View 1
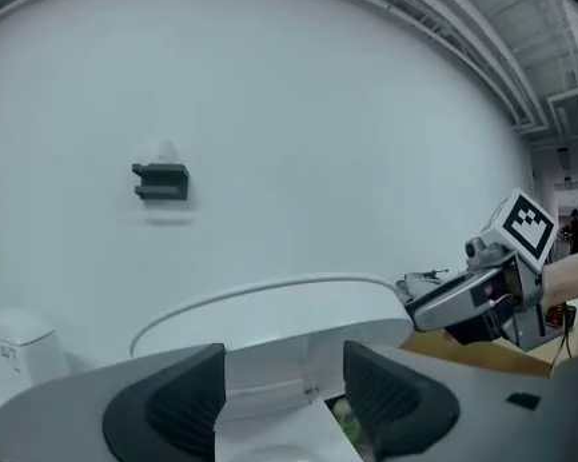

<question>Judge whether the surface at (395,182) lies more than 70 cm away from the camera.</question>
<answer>Yes.</answer>
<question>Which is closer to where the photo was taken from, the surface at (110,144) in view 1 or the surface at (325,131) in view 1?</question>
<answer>The surface at (110,144) in view 1.</answer>
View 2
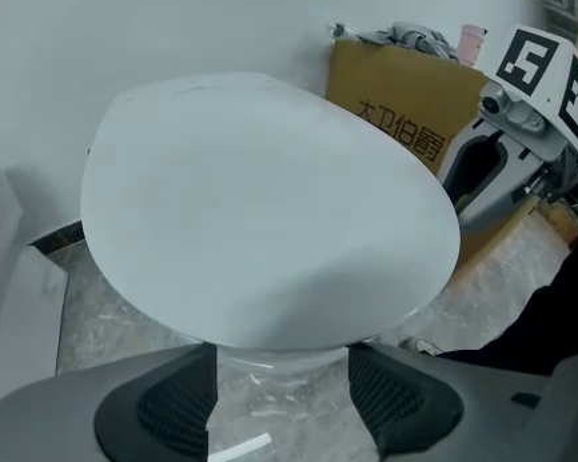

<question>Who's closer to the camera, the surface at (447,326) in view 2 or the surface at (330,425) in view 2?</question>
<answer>The surface at (330,425) in view 2.</answer>
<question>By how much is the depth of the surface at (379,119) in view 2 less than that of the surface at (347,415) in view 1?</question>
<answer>13.2 cm.</answer>
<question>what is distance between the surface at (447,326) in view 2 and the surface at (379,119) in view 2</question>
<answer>72.1 cm.</answer>
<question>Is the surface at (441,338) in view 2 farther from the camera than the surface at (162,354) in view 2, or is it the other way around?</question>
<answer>The surface at (441,338) in view 2.</answer>
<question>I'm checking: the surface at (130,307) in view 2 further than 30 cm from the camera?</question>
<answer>Yes.</answer>
